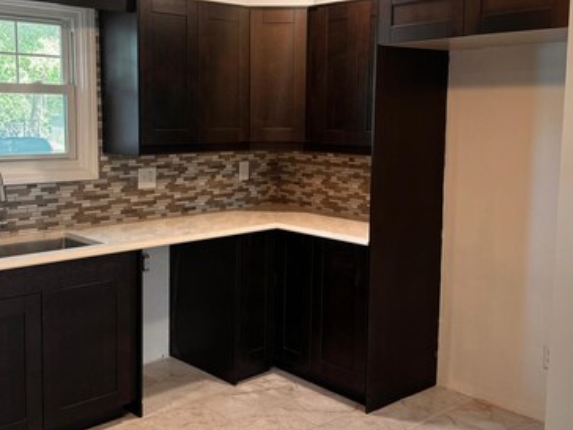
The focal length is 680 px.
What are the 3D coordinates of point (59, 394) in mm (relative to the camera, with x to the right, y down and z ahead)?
(-1006, 791, 2980)

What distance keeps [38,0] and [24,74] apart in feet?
1.39

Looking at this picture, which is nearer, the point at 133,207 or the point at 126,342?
the point at 126,342

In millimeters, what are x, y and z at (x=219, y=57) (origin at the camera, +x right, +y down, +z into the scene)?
(-371, -869, 3718)

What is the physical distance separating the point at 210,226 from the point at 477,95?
1550mm

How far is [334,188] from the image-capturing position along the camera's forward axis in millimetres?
4143

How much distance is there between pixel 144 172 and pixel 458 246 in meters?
1.78

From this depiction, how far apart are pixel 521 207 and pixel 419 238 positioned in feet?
1.72

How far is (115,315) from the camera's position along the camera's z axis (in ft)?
10.3

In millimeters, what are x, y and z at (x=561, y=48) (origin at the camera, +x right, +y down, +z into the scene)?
(1273, -779, 3254)

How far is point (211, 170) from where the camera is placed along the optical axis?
415 centimetres

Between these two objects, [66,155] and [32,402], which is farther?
[66,155]

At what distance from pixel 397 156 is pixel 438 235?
0.57m

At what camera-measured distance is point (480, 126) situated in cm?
358

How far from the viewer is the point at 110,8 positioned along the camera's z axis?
334 cm

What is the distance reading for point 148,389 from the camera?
365 centimetres

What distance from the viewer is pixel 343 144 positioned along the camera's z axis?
366 centimetres

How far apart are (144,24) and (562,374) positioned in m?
2.48

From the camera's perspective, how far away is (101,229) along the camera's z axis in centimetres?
356

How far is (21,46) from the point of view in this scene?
11.0 ft
